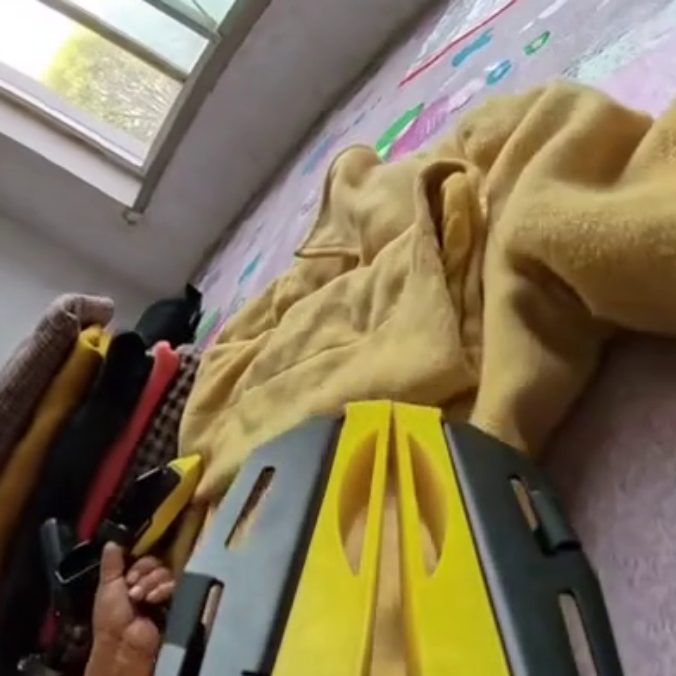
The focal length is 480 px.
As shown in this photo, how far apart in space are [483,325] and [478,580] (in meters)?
0.186

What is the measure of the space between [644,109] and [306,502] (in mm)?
344

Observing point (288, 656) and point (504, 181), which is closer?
point (288, 656)

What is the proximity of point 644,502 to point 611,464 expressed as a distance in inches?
0.96

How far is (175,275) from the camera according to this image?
8.388 feet

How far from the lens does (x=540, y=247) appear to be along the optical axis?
19.9 centimetres

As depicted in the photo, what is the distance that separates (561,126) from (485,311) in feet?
0.419

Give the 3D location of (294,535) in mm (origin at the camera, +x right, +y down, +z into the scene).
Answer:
(-8, 34, 78)

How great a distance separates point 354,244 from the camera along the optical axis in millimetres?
490

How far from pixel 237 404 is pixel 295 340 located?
118mm

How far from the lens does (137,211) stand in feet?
7.302

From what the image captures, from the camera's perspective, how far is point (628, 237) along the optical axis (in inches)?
6.50

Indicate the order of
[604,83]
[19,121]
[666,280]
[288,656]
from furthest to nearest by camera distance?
[19,121]
[604,83]
[666,280]
[288,656]

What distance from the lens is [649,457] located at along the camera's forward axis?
0.539ft

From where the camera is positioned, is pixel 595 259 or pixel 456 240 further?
pixel 456 240

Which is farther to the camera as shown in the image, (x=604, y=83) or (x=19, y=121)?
(x=19, y=121)

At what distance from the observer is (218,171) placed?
2.031m

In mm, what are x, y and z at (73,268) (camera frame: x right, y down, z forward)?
(-1465, -416, 2471)

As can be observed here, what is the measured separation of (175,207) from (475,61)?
1.854 meters

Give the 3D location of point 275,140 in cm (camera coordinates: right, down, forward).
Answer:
(-25.9, -80.0, 188.1)

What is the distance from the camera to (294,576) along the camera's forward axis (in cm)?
7.1

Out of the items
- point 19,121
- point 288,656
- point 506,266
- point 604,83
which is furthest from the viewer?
point 19,121

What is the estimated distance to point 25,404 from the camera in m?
0.658
